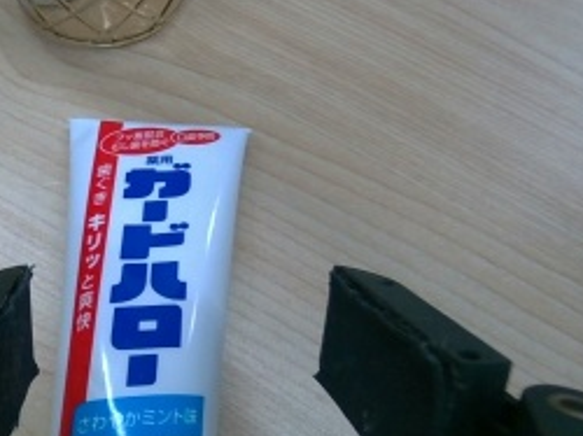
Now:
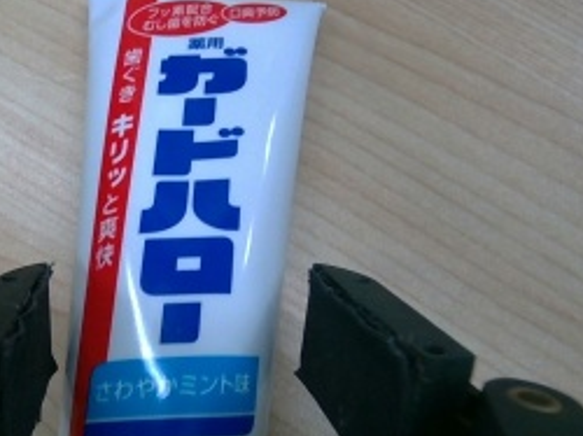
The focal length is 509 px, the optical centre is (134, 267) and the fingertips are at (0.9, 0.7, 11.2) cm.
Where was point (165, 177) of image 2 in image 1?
[129, 261]
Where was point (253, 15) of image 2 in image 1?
[194, 138]
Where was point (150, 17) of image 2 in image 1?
[117, 140]
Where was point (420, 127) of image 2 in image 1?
[330, 219]
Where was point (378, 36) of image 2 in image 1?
[294, 151]
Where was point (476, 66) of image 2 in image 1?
[368, 173]
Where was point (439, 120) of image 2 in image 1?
[343, 213]
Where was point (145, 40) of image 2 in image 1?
[114, 158]
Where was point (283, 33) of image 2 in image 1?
[218, 152]
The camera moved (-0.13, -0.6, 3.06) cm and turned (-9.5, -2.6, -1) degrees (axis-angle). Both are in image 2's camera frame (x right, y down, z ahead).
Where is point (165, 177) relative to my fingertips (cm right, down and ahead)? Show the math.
Same point in image 1: (129, 261)
Lens distortion: small
Corrected for the turn = (129, 261) rotated by (9.5, 2.6, 1) degrees = (153, 176)
Shift in x = 153 − 165 = -12 px
Pixels from centre = 153 − 134 = 19 px
Depth = (focal length × move right − pixels from centre × move ahead) ÷ shift = (509 × (-0.13) − 19 × 3.06) ÷ (-12) = (-66.17 − 58.14) ÷ (-12) = -124.31 ÷ (-12) = 10.4 cm
Right of the camera = (x − centre x) × depth ÷ focal length = (165 − 134) × 10.4 ÷ 509 = 0.6 cm
Down from the camera = (y − centre y) × depth ÷ focal length = (177 − 267) × 10.4 ÷ 509 = -1.8 cm
Offset = (right, down, depth) − fingertips = (0.6, -1.8, 10.4) − (0.9, 0.7, 11.2) = (-0.3, -2.5, -0.8) cm
Would the fingertips close on that exact spot? no
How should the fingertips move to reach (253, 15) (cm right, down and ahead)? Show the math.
Same point in image 1: (194, 138)
Lens distortion: small
Corrected for the turn = (194, 138) rotated by (9.5, 2.6, 1) degrees = (225, 43)
Shift in x = 225 − 253 = -28 px
Pixels from centre = 225 − 134 = 91 px
Depth = (focal length × move right − pixels from centre × move ahead) ÷ shift = (509 × (-0.13) − 91 × 3.06) ÷ (-28) = (-66.17 − 278.46) ÷ (-28) = -344.63 ÷ (-28) = 12.3 cm
Right of the camera = (x − centre x) × depth ÷ focal length = (253 − 134) × 12.3 ÷ 509 = 2.9 cm
Down from the camera = (y − centre y) × depth ÷ focal length = (15 − 267) × 12.3 ÷ 509 = -6.1 cm
Offset = (right, down, depth) − fingertips = (2.9, -6.1, 12.3) − (0.9, 0.7, 11.2) = (2.0, -6.8, 1.1) cm
Would the fingertips close on that exact spot? no
